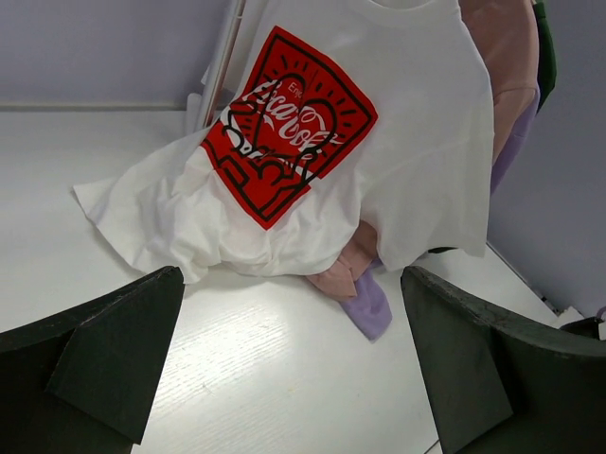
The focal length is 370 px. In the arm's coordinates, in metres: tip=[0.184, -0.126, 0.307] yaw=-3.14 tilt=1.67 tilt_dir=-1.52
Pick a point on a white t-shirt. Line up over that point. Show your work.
White t-shirt: pixel (356, 118)
Where the gripper would land: below the picture
Offset right in the picture ≈ 0.122 m
Offset up in the picture ≈ 0.396 m
Picture right, in the arm's axes = (cos(yaw), sin(yaw)) = (cos(-3.14), sin(-3.14)) = (-1.000, -0.002)
Picture up, in the arm's axes = (-sin(yaw), cos(yaw)) = (0.002, -1.000)
Move = offset right × picture right + offset up × picture up = 0.122 × (-1.000, -0.002) + 0.396 × (0.002, -1.000) = (-0.121, -0.396) m
New position = tip + move = (0.184, -0.126) + (-0.121, -0.396) = (0.063, -0.522) m
Distance to move = √((-0.121)² + (-0.396)²) = 0.414 m
Lined up before moving (within 0.02 m)? 0.414 ≥ 0.02, so no
